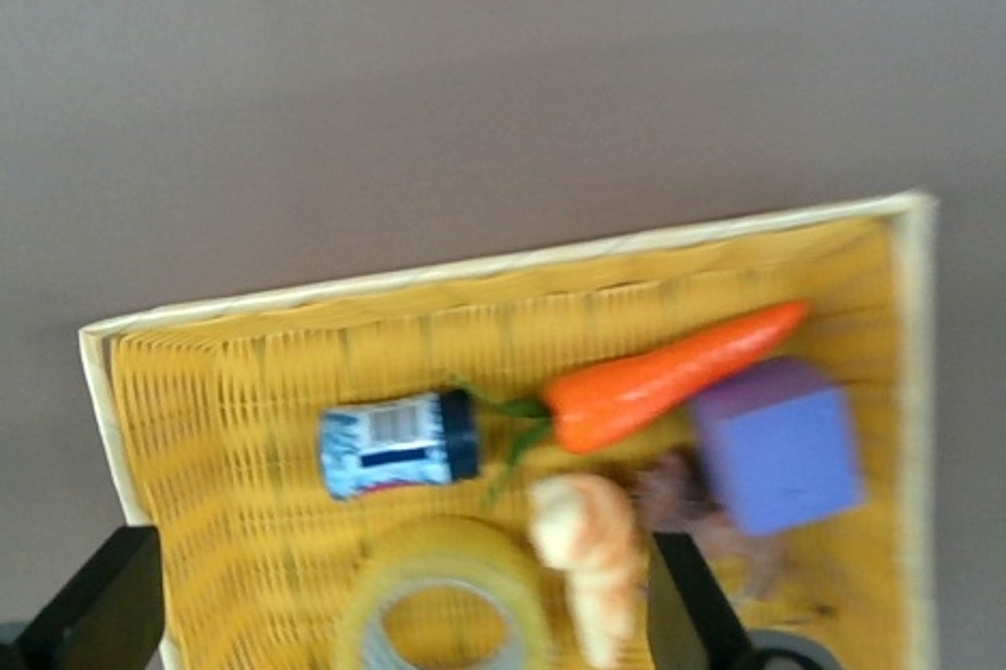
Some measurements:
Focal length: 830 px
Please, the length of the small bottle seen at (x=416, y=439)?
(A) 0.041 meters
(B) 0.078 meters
B

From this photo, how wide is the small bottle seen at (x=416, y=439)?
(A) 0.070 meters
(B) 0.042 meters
B

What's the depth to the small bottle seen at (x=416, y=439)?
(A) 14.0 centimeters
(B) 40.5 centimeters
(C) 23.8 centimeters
B

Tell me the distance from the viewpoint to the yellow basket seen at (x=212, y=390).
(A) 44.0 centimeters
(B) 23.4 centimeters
A

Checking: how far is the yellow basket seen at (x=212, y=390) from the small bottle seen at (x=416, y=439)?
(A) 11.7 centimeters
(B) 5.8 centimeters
A

